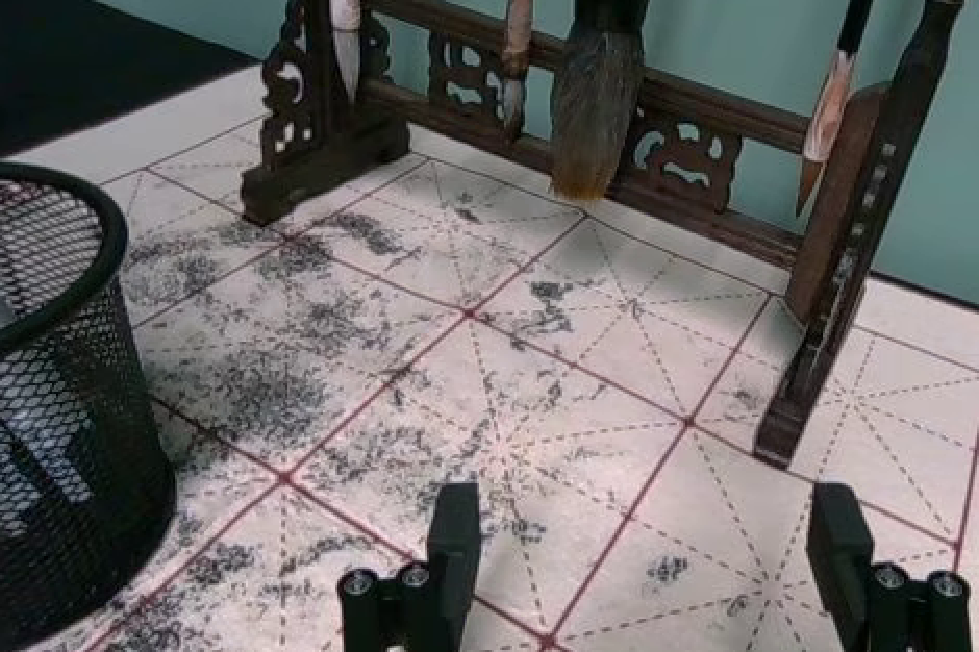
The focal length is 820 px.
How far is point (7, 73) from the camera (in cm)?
45.6
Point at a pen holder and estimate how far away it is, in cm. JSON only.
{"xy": [40, 440], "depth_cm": 18.8}
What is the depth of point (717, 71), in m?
0.402
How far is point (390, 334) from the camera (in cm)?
32.5
